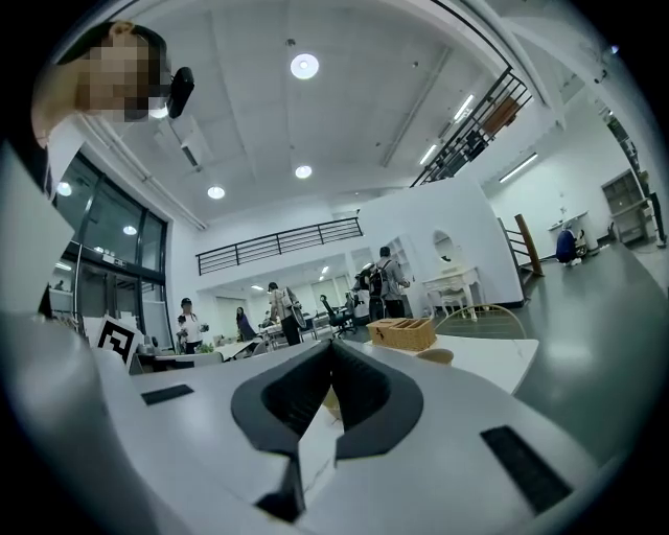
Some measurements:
Q1. How far does the camera sit from the basket located at (402, 333), in feet?
A1. 1.8

Q2. How far does the camera sit from the bowl located at (440, 357), in feet?
A2. 1.1

Q3. How far does the camera sit from point (264, 196), in feet?
A3. 17.5

Q4. How far does the camera sit from point (263, 193), in feet?
A4. 17.5

Q5. How far does the camera sit from point (451, 269), in feet?
A5. 7.9

